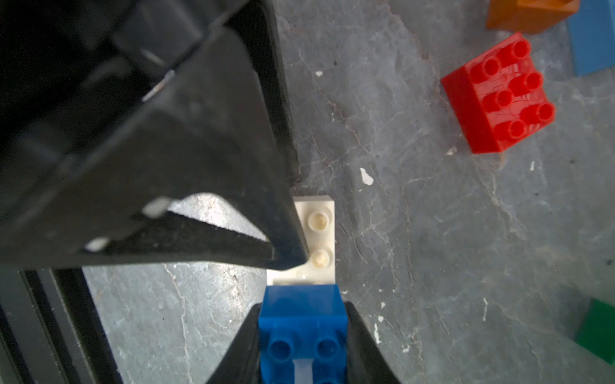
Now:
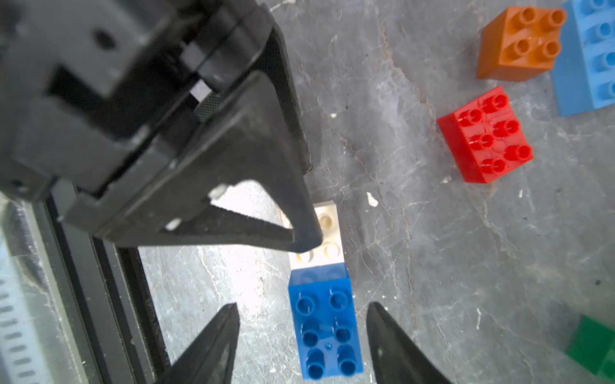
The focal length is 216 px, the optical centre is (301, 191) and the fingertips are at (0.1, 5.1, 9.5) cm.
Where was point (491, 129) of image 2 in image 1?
[508, 85]
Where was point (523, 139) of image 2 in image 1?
[544, 96]
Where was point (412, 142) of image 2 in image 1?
[412, 106]
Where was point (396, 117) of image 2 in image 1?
[394, 76]
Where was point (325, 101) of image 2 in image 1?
[308, 56]
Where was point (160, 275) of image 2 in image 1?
[106, 278]
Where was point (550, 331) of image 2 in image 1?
[559, 318]
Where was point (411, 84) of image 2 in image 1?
[411, 35]
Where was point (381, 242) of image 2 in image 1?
[377, 227]
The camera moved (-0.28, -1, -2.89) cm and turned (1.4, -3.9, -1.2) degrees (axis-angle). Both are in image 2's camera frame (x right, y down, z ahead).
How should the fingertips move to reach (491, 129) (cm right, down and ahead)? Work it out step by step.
Match in image 1: (508, 85)
Lens distortion: small
With the camera's turn undone = (508, 85) rotated by (-1.4, 3.9, 1.2) degrees = (538, 89)
Disparity in x = 538 - 491 = 47 px
Pixels from centre = 538 - 301 = 237 px
Depth = (focal length × move right - pixels from centre × move ahead) / disparity = (216 × (-0.28) - 237 × (-2.89)) / 47 = (-60.48 - (-684.93)) / 47 = 624.45 / 47 = 13.3 cm
Right of the camera ≈ 11.8 cm
Down from the camera ≈ -3.6 cm
Offset = (right, down, depth) - fingertips = (11.8, -3.6, 13.3) - (0.1, 5.1, 9.5) = (11.7, -8.7, 3.8) cm
Between the fingers? no
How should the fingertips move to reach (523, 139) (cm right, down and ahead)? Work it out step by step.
Match in image 1: (544, 96)
Lens distortion: small
With the camera's turn undone = (544, 96) rotated by (-1.4, 3.9, 1.2) degrees = (579, 100)
Disparity in x = 579 - 523 = 56 px
Pixels from centre = 579 - 301 = 278 px
Depth = (focal length × move right - pixels from centre × move ahead) / disparity = (216 × (-0.28) - 278 × (-2.89)) / 56 = (-60.48 - (-803.42)) / 56 = 742.94 / 56 = 13.3 cm
Right of the camera ≈ 13.7 cm
Down from the camera ≈ -3.0 cm
Offset = (right, down, depth) - fingertips = (13.7, -3.0, 13.3) - (0.1, 5.1, 9.5) = (13.6, -8.1, 3.8) cm
Between the fingers? no
